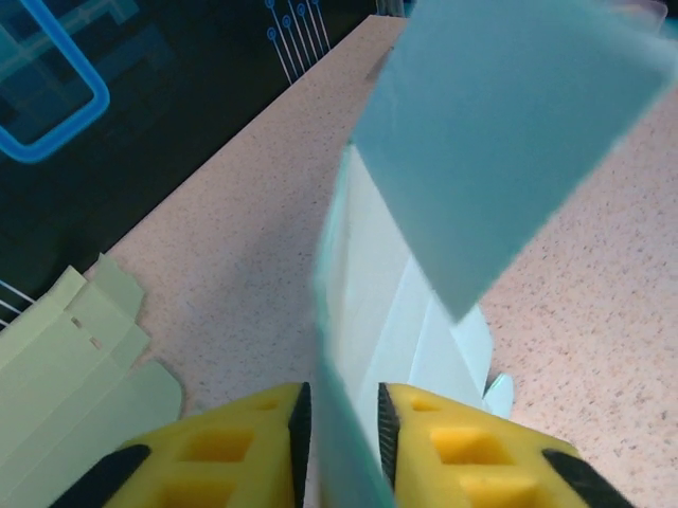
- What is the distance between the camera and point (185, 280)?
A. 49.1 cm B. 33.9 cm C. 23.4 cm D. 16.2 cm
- A
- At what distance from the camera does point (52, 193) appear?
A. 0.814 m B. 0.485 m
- B
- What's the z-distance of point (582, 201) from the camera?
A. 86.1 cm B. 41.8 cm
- B
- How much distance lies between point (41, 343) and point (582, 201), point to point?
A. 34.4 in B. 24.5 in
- B
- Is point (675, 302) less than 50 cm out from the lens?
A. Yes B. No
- A
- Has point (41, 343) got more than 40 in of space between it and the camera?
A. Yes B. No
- B
